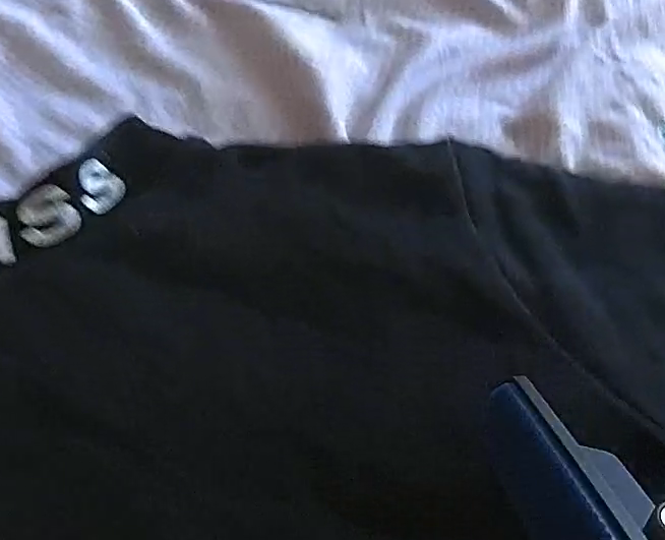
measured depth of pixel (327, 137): 24.7 cm.
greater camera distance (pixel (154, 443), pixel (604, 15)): Pixel (604, 15).
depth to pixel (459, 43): 29.9 cm.
